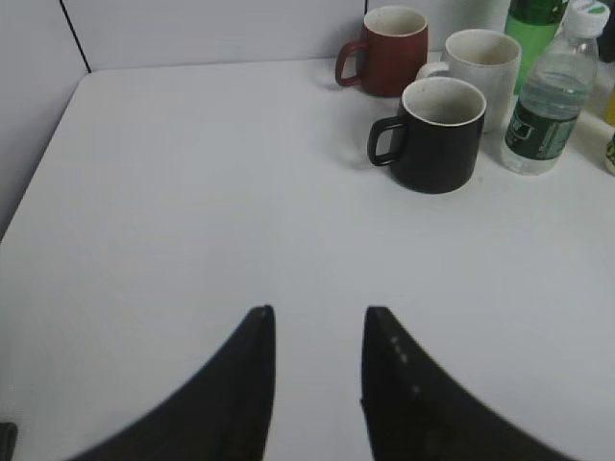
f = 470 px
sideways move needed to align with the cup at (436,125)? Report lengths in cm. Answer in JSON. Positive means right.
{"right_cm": 11.3}
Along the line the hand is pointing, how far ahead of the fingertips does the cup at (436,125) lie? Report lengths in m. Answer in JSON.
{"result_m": 0.337}
